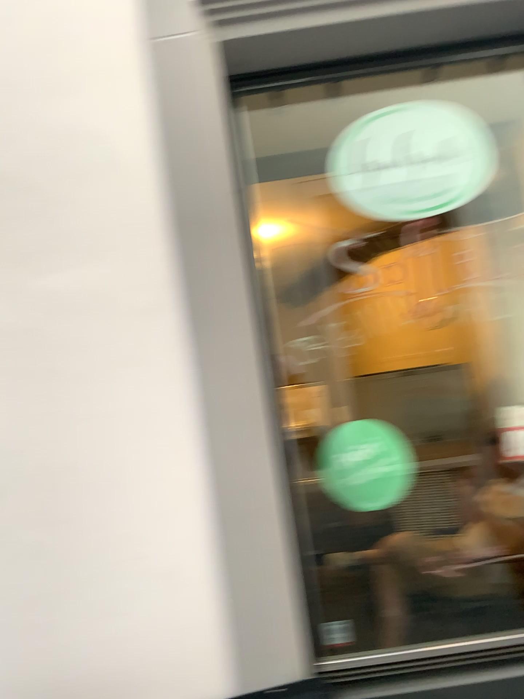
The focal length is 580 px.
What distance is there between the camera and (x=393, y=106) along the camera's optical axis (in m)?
1.93

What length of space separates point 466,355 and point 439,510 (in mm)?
1256

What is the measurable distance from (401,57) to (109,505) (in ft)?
5.08

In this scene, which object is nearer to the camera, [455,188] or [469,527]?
[455,188]

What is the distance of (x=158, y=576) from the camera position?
1.48 m

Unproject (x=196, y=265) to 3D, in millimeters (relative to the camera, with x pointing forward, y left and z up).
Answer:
(1505, 166, 199)

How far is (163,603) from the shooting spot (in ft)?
4.83

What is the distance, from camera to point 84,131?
156 centimetres

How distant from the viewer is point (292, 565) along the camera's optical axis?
175 centimetres

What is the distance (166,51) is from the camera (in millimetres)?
1541

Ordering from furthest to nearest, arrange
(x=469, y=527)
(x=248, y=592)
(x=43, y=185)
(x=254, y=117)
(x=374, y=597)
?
(x=374, y=597) > (x=469, y=527) > (x=254, y=117) > (x=43, y=185) > (x=248, y=592)

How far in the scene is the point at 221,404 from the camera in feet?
4.85

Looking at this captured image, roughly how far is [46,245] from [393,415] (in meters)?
2.72

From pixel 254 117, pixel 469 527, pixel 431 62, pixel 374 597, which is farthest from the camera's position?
pixel 374 597

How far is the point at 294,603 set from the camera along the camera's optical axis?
166 cm

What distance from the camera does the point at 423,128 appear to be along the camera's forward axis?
1.84 meters

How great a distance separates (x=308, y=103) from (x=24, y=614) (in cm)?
195

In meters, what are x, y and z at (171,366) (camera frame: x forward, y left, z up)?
(1.51, 0.23, -0.06)

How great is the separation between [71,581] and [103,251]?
2.80 ft

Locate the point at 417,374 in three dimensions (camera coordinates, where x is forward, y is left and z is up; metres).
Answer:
(3.71, -1.00, -0.21)

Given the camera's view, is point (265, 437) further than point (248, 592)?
Yes

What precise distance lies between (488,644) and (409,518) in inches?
78.7

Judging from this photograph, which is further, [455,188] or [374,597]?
[374,597]
